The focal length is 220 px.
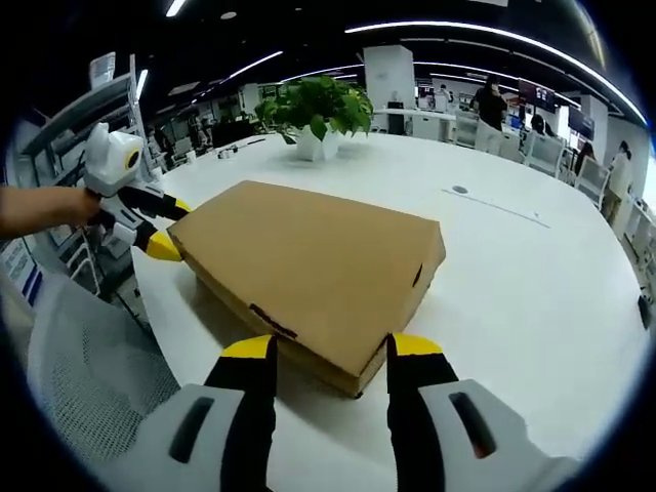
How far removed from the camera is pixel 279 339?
122 millimetres

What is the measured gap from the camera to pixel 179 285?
27.7 cm

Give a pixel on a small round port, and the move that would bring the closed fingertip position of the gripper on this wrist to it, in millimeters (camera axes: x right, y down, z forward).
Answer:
(459, 191), offset (295, -175, 303)

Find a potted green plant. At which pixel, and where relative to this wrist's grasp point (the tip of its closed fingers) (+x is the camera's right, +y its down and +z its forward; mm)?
(317, 113), offset (-45, -429, 419)

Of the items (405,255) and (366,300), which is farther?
(405,255)

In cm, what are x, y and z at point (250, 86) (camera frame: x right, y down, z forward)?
(-235.6, -468.5, 494.7)

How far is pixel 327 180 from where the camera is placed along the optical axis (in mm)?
526

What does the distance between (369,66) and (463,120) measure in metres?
3.634

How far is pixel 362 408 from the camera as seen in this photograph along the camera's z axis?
14.0 centimetres

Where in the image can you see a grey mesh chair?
(92,369)

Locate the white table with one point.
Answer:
(523,297)

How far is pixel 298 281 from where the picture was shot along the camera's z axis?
0.453 feet

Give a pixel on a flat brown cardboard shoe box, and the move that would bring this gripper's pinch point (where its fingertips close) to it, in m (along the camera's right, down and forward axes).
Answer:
(308, 256), offset (-0.026, -0.045, 0.027)

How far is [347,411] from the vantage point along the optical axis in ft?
0.458

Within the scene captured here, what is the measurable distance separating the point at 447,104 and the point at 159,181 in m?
5.602

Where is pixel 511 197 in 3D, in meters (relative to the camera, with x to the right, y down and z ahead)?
(0.468, -0.115, 0.397)

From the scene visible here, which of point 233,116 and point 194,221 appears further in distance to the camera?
point 233,116

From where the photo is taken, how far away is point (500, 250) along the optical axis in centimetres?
26.4

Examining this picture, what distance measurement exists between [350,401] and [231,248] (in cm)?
16.8

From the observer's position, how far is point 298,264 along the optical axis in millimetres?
150

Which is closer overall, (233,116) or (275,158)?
(275,158)

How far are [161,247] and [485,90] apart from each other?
2.917 m
